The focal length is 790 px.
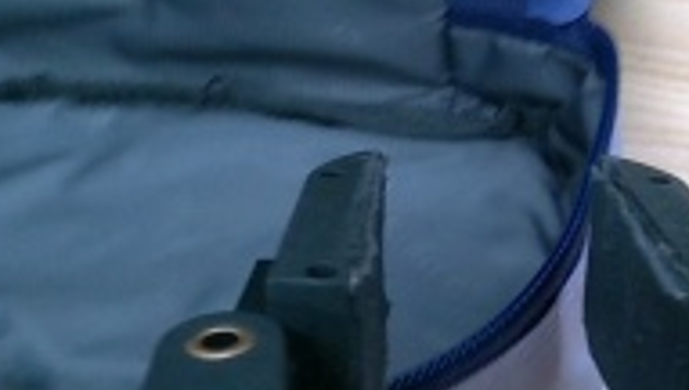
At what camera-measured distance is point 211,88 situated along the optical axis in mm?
209

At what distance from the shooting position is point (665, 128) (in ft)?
0.612

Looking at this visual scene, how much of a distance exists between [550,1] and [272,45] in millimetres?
69

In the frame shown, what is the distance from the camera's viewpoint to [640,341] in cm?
8.1

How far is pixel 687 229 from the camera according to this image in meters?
0.080

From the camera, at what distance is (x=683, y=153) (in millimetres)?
180

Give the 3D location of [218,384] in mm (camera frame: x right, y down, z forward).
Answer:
(-10, 16, 66)

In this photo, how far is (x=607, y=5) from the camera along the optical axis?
0.709 feet

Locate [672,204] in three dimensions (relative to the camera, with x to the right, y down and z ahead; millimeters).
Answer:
(37, 1, 85)

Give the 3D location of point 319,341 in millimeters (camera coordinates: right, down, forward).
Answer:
(-2, 14, 75)

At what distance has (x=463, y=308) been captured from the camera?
0.526ft

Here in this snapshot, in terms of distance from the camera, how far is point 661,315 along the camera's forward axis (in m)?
0.076

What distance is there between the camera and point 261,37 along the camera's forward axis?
0.657 ft
